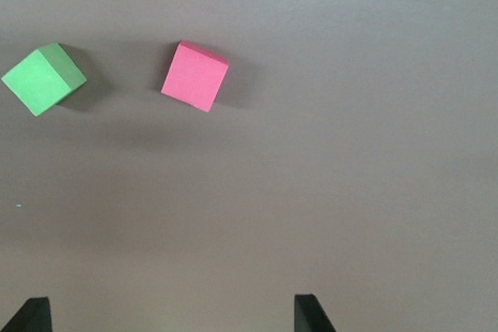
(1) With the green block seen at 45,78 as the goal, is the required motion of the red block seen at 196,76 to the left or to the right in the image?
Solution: Left.
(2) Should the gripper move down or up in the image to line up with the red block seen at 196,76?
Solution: Up.
